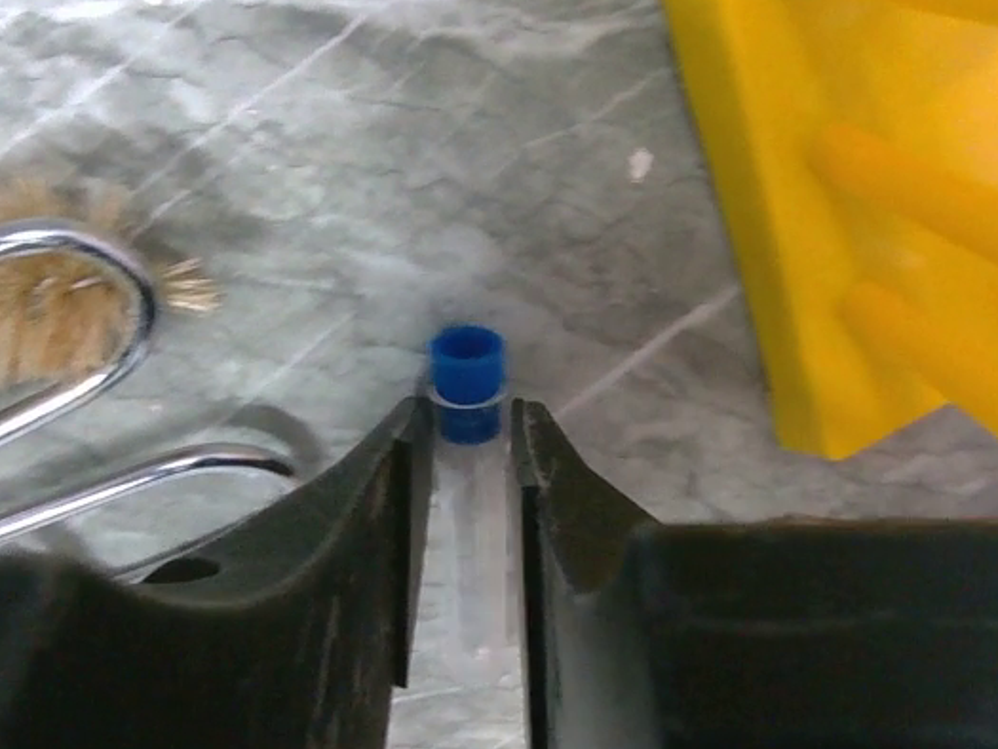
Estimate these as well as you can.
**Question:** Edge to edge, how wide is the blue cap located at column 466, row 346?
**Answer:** Just about 0.012 m.

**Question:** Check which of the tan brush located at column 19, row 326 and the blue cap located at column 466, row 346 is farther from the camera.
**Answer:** Probably the blue cap.

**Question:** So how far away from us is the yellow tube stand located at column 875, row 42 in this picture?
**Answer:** The depth is 0.128 m.

